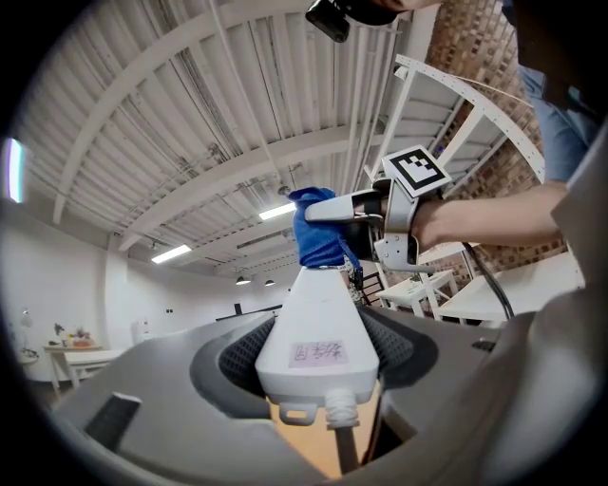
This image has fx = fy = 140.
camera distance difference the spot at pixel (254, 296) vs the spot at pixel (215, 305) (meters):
0.84
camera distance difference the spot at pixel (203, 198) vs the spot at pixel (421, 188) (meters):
1.50
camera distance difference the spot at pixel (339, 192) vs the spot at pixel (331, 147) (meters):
1.41
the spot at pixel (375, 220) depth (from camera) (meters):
0.17
